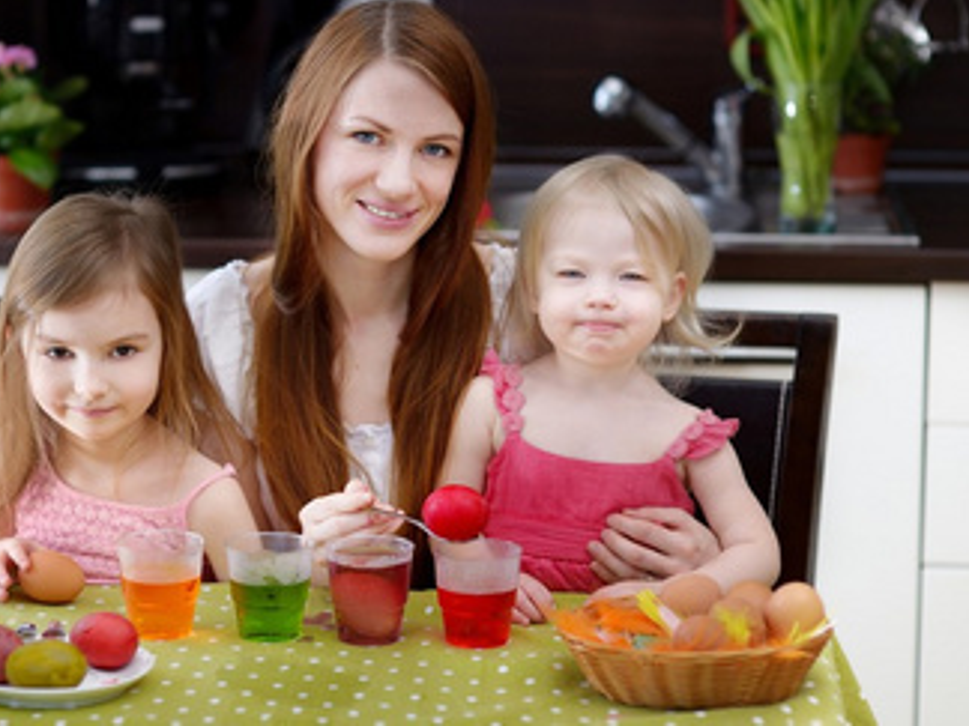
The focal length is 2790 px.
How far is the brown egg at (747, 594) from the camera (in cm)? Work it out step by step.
Edge pixels: (730, 589), (769, 599)
Real size ≈ 3.1 cm
Size in the image = sqrt((769 - 730)^2 + (599 - 589)^2) = 40 px
Distance from the camera = focal length * real size / size in the image = 2790 * 3.1 / 40 = 216.2 cm
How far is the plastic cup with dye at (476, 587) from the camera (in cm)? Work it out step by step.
Edge pixels: (478, 538), (478, 649)
Real size ≈ 8.6 cm
Size in the image = 649 - 538 = 111 px
Distance from the camera = focal length * real size / size in the image = 2790 * 8.6 / 111 = 216.2 cm
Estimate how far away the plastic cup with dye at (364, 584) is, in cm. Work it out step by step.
Edge pixels: (371, 535), (371, 645)
Real size ≈ 8.7 cm
Size in the image = 645 - 535 = 110 px
Distance from the camera = focal length * real size / size in the image = 2790 * 8.7 / 110 = 220.7 cm
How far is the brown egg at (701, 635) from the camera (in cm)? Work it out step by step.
Edge pixels: (675, 633), (724, 633)
Real size ≈ 3.6 cm
Size in the image = 724 - 675 = 49 px
Distance from the camera = focal length * real size / size in the image = 2790 * 3.6 / 49 = 205.0 cm
